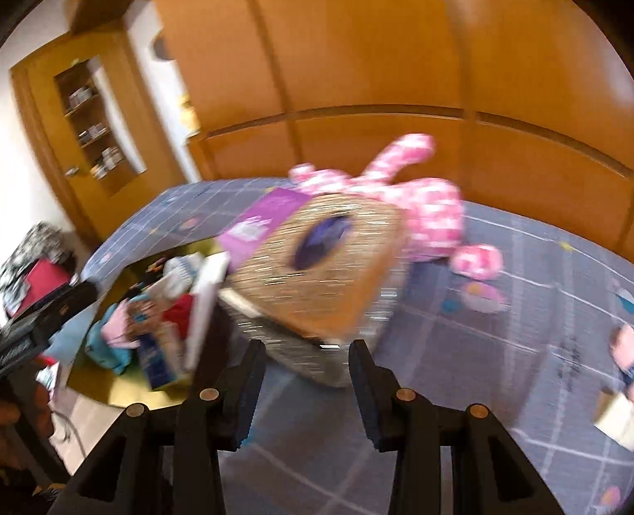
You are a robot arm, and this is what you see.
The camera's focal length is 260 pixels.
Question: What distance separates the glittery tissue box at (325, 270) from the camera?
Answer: 18.9 centimetres.

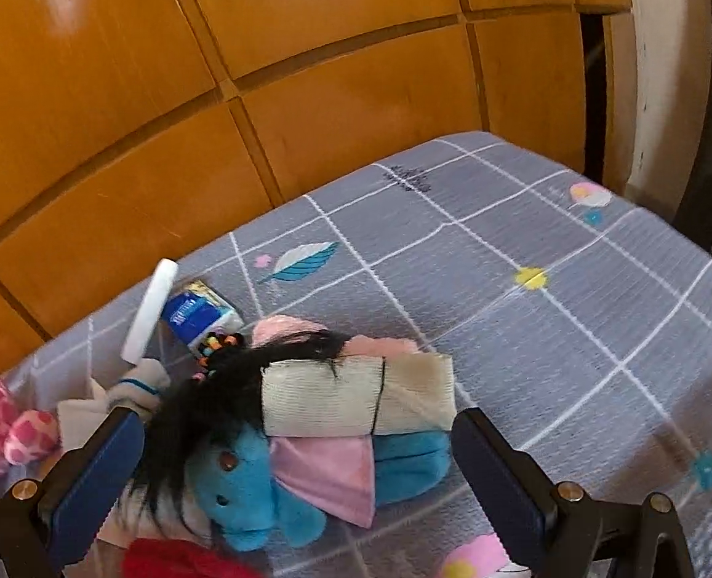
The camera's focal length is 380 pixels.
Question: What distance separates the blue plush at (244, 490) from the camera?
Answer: 16.5 centimetres.

